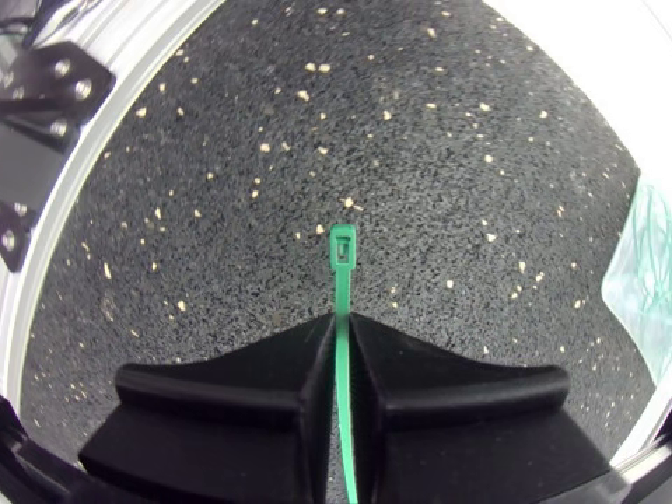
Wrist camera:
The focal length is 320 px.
Is the point at 84,149 farther from the camera than the point at 170,406, or is it the other way around? The point at 84,149.
What's the distance from my viewpoint to the point at 237,135? Roughly is fine. Approx. 0.17 m.
If I'm looking through this camera, how far away is the point at 403,216? Roughly is fine. Approx. 0.18 m.
Compute the depth of the point at 300,322 in camera coordinates. Roughly is fine. Approx. 0.18 m.
Looking at this photo, what's the depth of the point at 293,150? Roughly is fine. Approx. 0.17 m.
